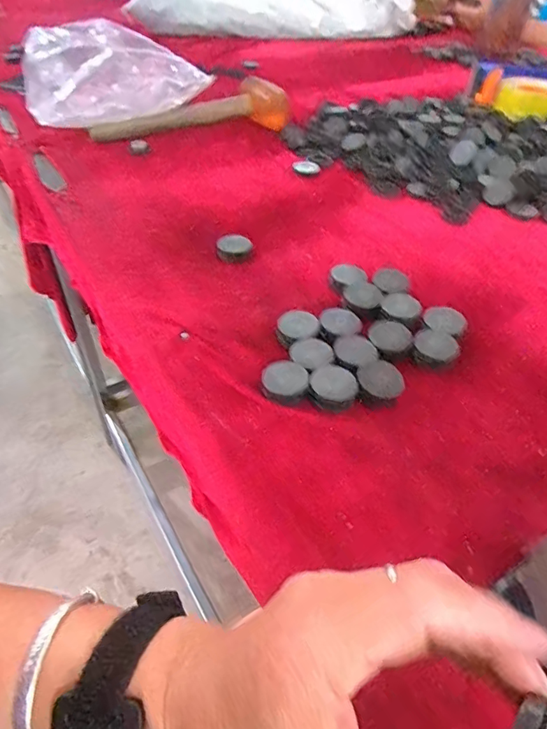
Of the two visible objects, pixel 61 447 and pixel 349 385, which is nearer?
pixel 349 385

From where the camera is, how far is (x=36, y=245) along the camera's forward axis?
32.23 inches

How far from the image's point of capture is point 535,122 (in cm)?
76.8

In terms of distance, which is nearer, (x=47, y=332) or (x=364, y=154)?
(x=364, y=154)

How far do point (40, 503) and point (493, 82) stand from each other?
1.249m

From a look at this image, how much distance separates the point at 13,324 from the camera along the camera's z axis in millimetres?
1585

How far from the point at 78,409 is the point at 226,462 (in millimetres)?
1051

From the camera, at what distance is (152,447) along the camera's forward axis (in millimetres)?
1250

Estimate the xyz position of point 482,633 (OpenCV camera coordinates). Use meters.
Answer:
(0.059, 0.076, 0.140)

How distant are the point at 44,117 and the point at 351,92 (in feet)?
2.238

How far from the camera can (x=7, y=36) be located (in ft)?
5.344

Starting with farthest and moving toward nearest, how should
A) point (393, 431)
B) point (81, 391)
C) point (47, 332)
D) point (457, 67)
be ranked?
point (47, 332) → point (81, 391) → point (457, 67) → point (393, 431)

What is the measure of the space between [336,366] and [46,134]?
578 millimetres

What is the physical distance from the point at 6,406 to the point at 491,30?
1473mm

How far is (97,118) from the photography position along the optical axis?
2.327 ft

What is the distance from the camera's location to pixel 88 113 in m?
0.700

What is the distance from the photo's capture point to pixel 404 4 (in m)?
1.240

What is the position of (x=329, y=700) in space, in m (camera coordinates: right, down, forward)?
(0.016, 0.096, 0.141)

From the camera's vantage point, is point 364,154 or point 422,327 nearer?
point 422,327

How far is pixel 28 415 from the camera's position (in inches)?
51.32

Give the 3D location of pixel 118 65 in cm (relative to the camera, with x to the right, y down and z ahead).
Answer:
(-22.7, -43.8, 72.3)

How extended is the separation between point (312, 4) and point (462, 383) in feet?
4.250

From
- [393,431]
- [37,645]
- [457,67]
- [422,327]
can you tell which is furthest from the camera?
[457,67]
